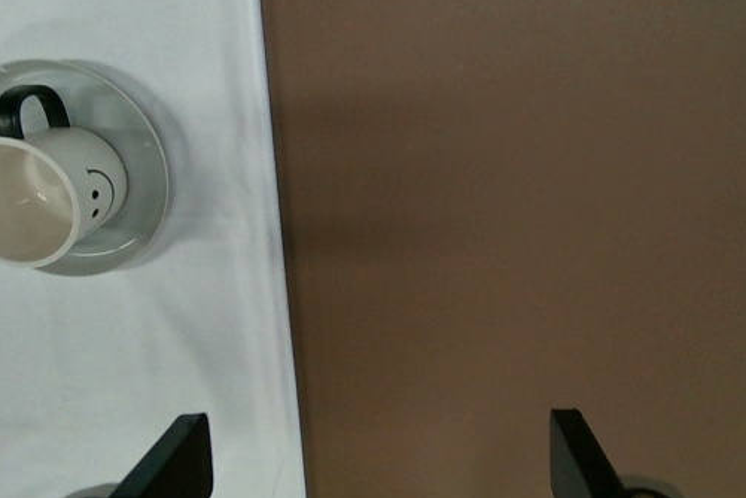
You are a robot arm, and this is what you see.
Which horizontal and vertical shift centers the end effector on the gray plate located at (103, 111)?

left: 0.25 metres / up: 0.11 metres

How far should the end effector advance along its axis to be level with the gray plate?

0.32 metres

